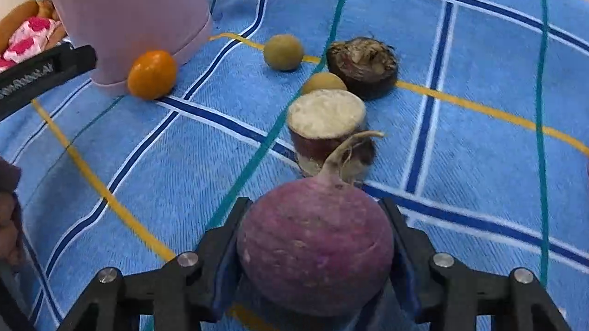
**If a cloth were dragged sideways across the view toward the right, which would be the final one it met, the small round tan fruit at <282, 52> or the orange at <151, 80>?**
the small round tan fruit

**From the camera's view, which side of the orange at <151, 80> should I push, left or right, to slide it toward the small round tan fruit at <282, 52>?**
left

